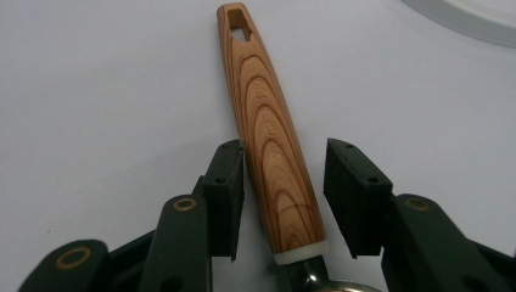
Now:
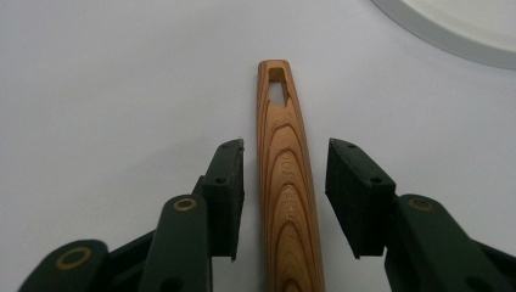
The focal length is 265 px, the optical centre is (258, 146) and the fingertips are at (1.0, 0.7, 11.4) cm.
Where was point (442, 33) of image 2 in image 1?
[438, 4]
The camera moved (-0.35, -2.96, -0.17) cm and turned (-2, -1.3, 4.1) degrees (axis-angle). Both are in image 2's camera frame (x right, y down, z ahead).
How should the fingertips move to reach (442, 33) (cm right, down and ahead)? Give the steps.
Match in image 1: (438, 4)
Lens distortion: small
Without the rotation = (438, 4) rotated by (2, 1.3, -4.1) degrees = (439, -24)
Disparity in y = -24 - 33 = -57 px
Pixels from centre = -24 - 146 = -170 px
Depth = (focal length * move down - pixels from centre * move ahead) / disparity = (265 * (-2.96) - (-170) * (-0.17)) / (-57) = (-784.4 - 28.9) / (-57) = -813.3 / (-57) = 14.3 cm
Right of the camera ~ 10.1 cm
Down from the camera ~ -6.2 cm
Offset = (right, down, depth) - fingertips = (10.1, -6.2, 14.3) - (1.0, 0.7, 11.4) = (9.1, -6.9, 2.9) cm
Between the fingers? no
